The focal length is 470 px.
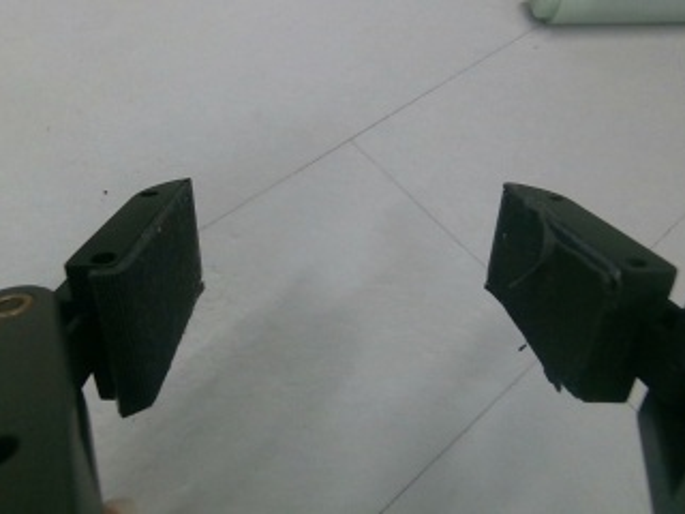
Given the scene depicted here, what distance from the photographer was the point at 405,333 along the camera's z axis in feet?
0.434

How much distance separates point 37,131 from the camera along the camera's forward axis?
0.156 metres

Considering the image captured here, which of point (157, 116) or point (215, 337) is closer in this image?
point (215, 337)

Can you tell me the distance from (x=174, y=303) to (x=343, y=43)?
141mm

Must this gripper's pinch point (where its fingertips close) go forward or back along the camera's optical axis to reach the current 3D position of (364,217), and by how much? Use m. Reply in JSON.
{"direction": "forward", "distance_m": 0.042}

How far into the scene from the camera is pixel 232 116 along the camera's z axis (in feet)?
0.545

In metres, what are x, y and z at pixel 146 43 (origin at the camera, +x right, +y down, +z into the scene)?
(-0.079, -0.085, 0.181)

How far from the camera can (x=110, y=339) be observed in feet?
0.240

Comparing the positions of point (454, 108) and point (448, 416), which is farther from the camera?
point (454, 108)

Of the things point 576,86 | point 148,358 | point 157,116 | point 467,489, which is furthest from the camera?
point 576,86

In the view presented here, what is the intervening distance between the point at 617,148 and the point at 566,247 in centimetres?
11.0

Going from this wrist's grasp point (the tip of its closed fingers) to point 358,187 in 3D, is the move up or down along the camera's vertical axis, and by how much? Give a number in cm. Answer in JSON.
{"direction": "up", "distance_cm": 1.9}

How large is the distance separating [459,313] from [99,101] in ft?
0.478

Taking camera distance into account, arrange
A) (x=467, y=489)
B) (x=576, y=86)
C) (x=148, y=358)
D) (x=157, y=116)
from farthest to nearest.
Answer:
(x=576, y=86) → (x=157, y=116) → (x=467, y=489) → (x=148, y=358)

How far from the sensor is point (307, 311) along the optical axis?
0.133 m

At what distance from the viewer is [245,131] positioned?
16.3cm

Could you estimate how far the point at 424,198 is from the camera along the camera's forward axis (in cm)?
15.6

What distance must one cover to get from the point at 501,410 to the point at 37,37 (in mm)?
216

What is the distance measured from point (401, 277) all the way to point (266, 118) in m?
0.077

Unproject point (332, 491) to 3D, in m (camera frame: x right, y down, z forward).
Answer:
(-0.002, 0.056, 0.111)

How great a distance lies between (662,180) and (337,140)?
4.46 inches

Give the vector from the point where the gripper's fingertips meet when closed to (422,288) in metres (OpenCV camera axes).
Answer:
(0.025, 0.014, 0.032)

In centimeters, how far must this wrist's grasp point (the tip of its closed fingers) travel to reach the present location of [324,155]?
6.1

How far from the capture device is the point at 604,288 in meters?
0.077

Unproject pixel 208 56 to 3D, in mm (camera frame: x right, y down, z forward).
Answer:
(-53, -79, 180)

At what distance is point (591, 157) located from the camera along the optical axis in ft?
0.555

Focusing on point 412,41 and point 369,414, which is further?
point 412,41
